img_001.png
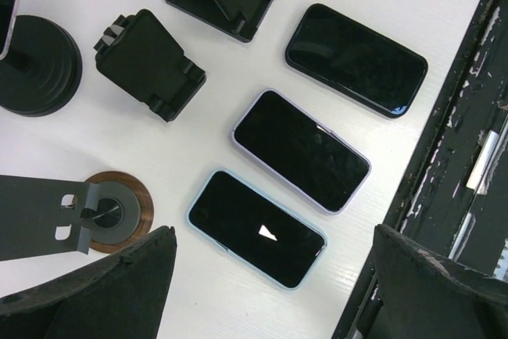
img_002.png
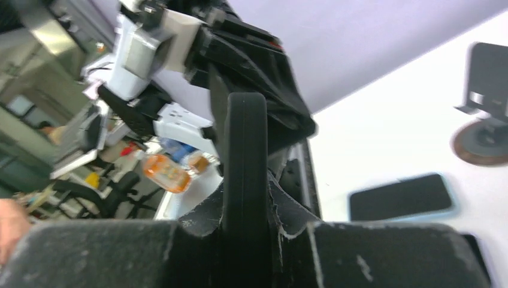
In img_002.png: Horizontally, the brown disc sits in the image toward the right.
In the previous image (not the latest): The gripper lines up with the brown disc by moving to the left.
